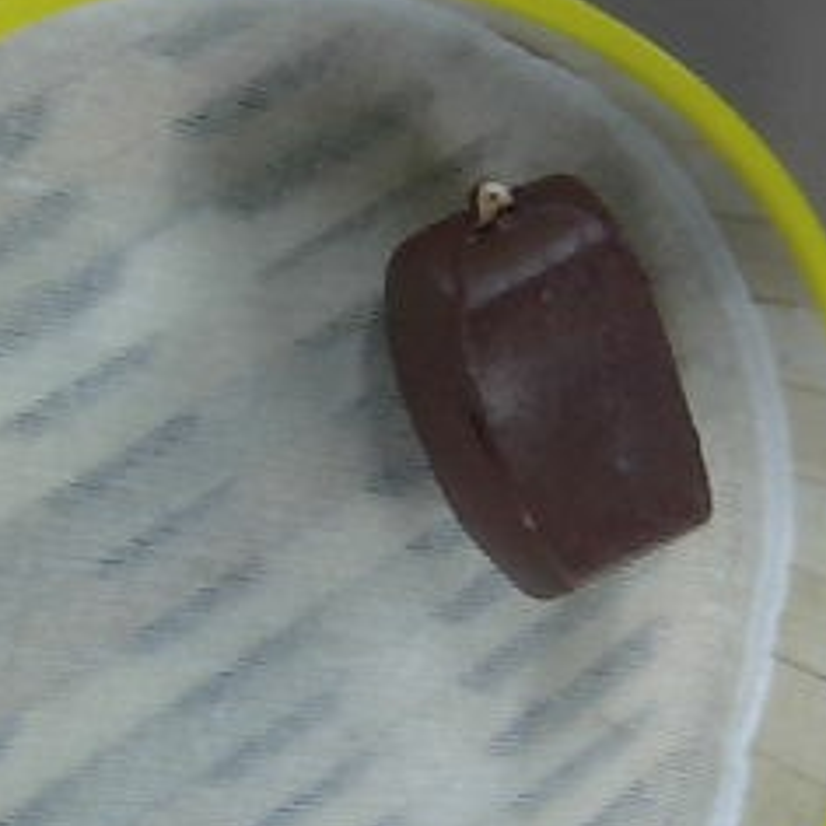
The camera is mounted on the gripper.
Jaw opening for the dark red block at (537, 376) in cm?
4.3
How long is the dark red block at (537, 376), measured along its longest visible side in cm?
6.3
